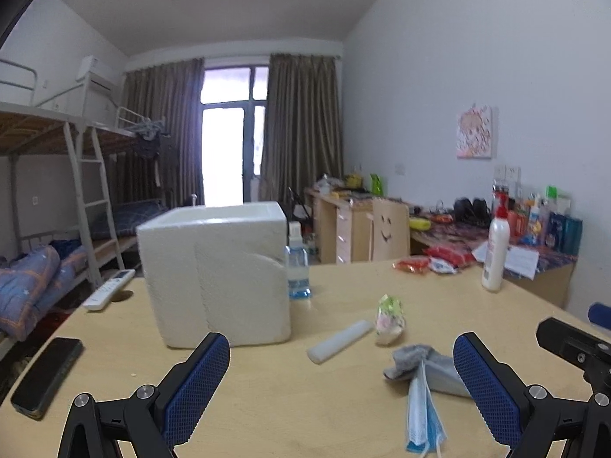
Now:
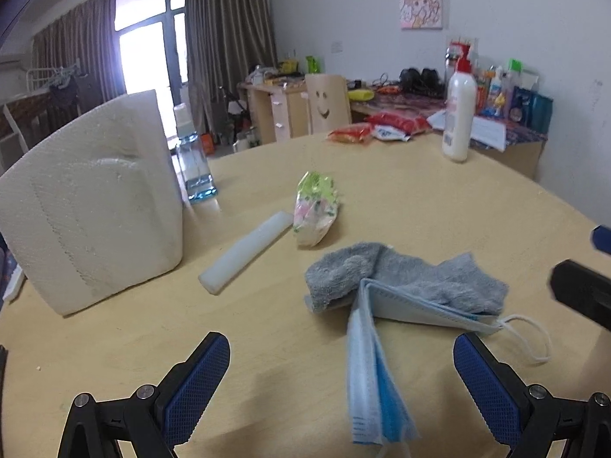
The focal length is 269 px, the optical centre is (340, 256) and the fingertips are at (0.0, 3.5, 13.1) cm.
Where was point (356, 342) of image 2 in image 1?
[414, 394]
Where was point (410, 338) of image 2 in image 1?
[449, 402]
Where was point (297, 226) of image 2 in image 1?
[379, 331]
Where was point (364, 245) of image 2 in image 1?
[422, 345]
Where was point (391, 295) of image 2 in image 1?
[438, 371]
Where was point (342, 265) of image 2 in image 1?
[414, 350]
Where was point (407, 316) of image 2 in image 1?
[447, 388]
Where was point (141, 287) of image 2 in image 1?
[253, 348]
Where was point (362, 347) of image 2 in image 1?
[418, 395]
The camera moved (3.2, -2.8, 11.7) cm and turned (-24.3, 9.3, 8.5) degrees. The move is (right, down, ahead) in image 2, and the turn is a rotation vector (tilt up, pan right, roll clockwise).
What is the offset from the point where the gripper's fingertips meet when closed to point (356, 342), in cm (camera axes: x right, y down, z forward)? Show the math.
Same point in image 1: (414, 394)
Lens distortion: too large to triangulate
Depth ≈ 12.8 cm
Right of the camera ≈ 0.8 cm
Down from the camera ≈ 4.3 cm
From the fingertips = (right, down, depth) - fingertips = (0.8, 4.3, 12.8) - (0.0, 3.5, 13.1) = (0.8, 0.8, -0.3) cm
Between the fingers? yes
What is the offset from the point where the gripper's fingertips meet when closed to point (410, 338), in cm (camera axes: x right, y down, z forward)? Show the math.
Same point in image 1: (449, 402)
Lens distortion: too large to triangulate
Depth ≈ 16.0 cm
Right of the camera ≈ 4.4 cm
Down from the camera ≈ 5.2 cm
From the fingertips = (right, down, depth) - fingertips = (4.4, 5.2, 16.0) - (0.0, 3.5, 13.1) = (4.4, 1.7, 2.9) cm
Between the fingers? no
